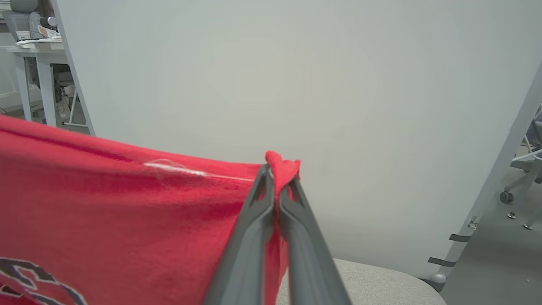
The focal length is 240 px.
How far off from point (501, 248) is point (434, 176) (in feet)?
3.281

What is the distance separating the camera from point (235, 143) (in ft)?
2.207

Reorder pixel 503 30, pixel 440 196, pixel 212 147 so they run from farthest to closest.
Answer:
1. pixel 212 147
2. pixel 440 196
3. pixel 503 30

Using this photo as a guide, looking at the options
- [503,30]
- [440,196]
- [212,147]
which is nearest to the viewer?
[503,30]

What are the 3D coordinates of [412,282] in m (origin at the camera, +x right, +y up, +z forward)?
(0.297, -0.272, 0.491)

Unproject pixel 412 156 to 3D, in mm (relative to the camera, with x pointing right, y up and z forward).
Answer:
(323, -9, 538)

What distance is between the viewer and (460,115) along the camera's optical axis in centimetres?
47.4

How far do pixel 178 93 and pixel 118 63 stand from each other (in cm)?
21.4

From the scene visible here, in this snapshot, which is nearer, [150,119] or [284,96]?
[284,96]

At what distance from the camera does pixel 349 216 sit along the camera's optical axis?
66.1 cm

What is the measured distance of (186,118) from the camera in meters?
0.687

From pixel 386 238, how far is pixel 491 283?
73.1 cm

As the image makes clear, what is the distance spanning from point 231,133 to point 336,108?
0.948ft

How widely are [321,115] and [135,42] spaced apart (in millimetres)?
542

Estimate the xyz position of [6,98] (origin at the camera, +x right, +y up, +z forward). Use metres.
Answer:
(-2.947, 0.597, 2.431)

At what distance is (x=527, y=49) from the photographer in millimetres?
397

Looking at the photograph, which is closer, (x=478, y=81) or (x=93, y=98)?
(x=478, y=81)

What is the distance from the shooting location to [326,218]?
683 mm

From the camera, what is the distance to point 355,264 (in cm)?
52.5

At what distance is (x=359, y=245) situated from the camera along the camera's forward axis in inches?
27.24

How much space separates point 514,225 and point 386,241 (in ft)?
3.766

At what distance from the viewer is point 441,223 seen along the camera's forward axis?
1.924 feet
